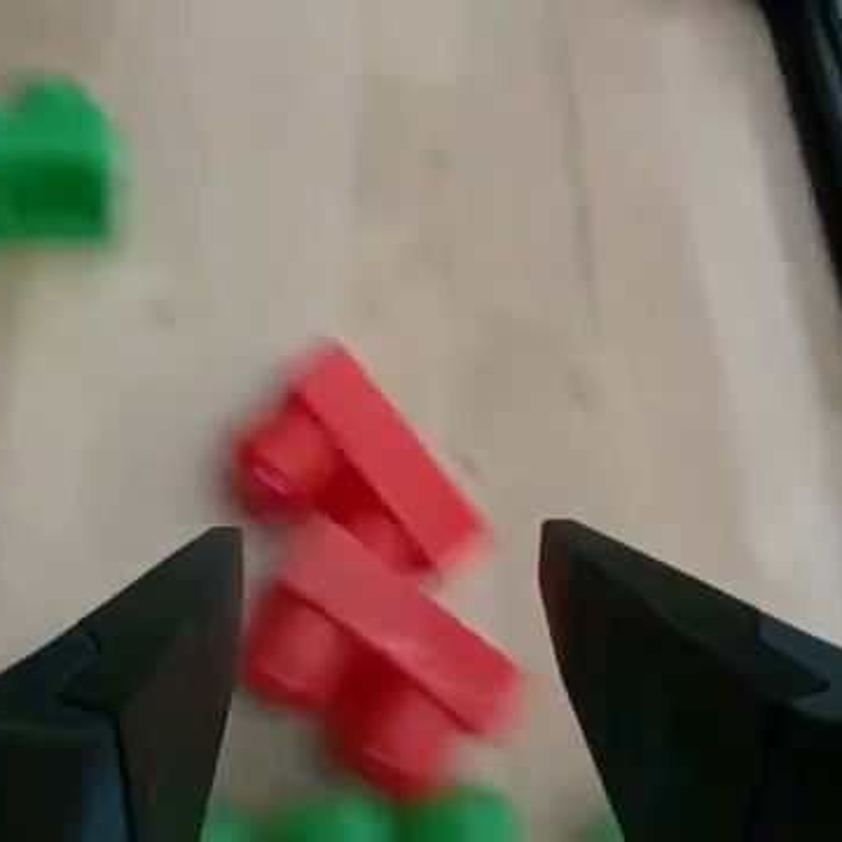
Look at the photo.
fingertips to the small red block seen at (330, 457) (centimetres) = 7.7
